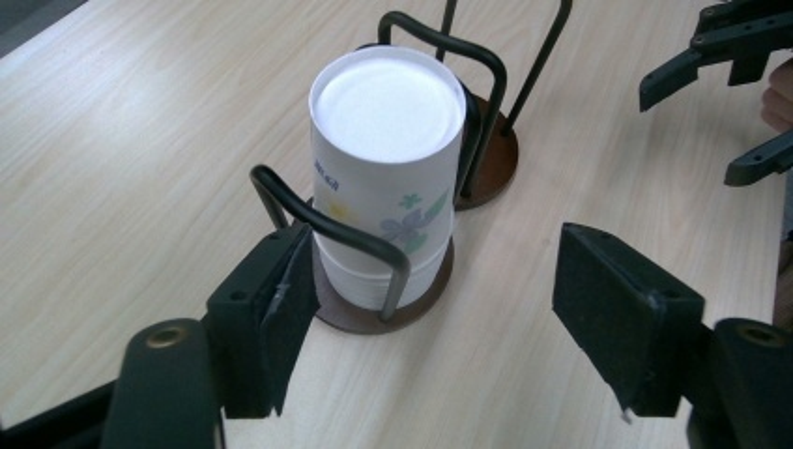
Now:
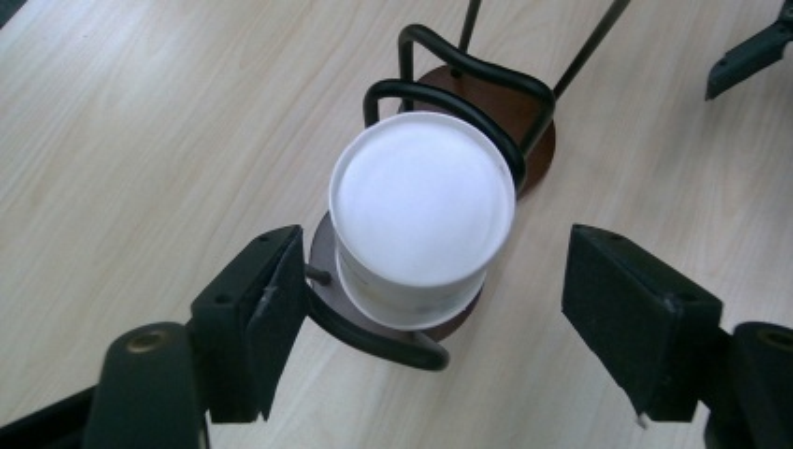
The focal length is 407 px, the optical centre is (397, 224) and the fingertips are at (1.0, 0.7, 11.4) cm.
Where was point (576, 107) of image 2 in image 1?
[537, 131]
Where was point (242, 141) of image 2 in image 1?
[233, 142]
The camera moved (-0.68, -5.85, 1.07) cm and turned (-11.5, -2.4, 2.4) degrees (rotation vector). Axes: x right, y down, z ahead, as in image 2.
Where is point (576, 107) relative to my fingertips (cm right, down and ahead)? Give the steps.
Same point in image 1: (537, 131)
Lens distortion: small
With the camera's turn undone = (537, 131) rotated by (11.5, 2.4, -2.4) degrees = (561, 30)
Parallax in y = 30 - 107 = -77 px
Pixels from centre = 30 - 224 = -194 px
Depth = (focal length · move down - pixels from centre · move ahead) / parallax = (407 · (-5.85) - (-194) · 1.07) / (-77) = (-2380.95 - (-207.58)) / (-77) = -2173.37 / (-77) = 28.2 cm
Right of the camera ≈ 12.6 cm
Down from the camera ≈ -8.2 cm
From the fingertips = (right, down, depth) - fingertips = (12.6, -8.2, 28.2) - (1.0, 0.7, 11.4) = (11.6, -8.9, 16.8) cm
Between the fingers? no
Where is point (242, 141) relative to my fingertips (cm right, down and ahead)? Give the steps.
Same point in image 1: (233, 142)
Lens distortion: small
With the camera's turn undone = (233, 142) rotated by (11.5, 2.4, -2.4) degrees = (238, 61)
Parallax in y = 61 - 141 = -80 px
Pixels from centre = 61 - 224 = -163 px
Depth = (focal length · move down - pixels from centre · move ahead) / parallax = (407 · (-5.85) - (-163) · 1.07) / (-80) = (-2380.95 - (-174.41)) / (-80) = -2206.54 / (-80) = 27.6 cm
Right of the camera = (x - centre x) · depth / focal length = (242 - 397) · 27.6 / 407 = -10.5 cm
Down from the camera = (y - centre y) · depth / focal length = (141 - 224) · 27.6 / 407 = -5.6 cm
From the fingertips = (right, down, depth) - fingertips = (-10.5, -5.6, 27.6) - (1.0, 0.7, 11.4) = (-11.5, -6.3, 16.2) cm
Between the fingers? no
